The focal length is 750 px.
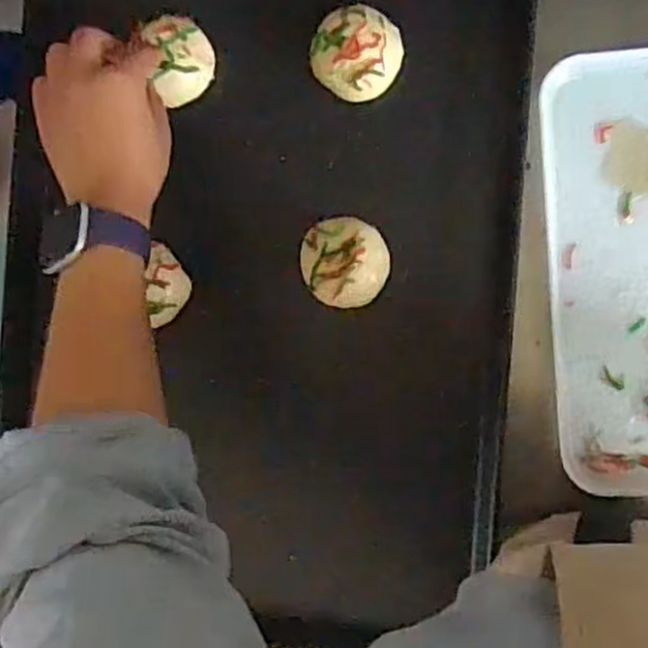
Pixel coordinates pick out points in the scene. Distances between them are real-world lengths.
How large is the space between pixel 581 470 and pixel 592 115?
10.38 inches

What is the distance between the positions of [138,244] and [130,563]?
0.712 ft

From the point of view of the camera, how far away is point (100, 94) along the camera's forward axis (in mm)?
494

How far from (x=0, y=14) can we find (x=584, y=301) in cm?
51.5

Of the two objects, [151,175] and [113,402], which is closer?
[113,402]

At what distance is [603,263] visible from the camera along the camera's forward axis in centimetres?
55.4

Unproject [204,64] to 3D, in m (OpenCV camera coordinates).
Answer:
(-0.092, -0.202, 0.585)

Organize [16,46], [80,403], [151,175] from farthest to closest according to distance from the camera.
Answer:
[16,46] > [151,175] > [80,403]

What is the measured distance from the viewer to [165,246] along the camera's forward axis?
0.590m

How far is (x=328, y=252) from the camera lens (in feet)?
1.792

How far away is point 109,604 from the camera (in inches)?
11.49

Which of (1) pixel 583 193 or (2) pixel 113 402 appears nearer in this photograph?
(2) pixel 113 402

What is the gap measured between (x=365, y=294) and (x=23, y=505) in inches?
11.46

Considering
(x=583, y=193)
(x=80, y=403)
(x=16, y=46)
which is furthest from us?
(x=16, y=46)

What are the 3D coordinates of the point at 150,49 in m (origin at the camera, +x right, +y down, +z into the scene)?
(-0.129, -0.206, 0.566)

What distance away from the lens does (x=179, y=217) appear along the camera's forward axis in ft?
1.969

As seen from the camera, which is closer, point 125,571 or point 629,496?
point 125,571

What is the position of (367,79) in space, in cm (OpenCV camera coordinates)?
(3.3, -18.2, 55.6)

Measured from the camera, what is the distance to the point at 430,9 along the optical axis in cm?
56.5

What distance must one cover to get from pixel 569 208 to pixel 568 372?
0.123 m

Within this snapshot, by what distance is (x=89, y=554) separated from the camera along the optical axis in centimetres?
32.5

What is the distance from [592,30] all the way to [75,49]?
39.6 centimetres

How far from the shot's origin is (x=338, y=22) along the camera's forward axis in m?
0.552
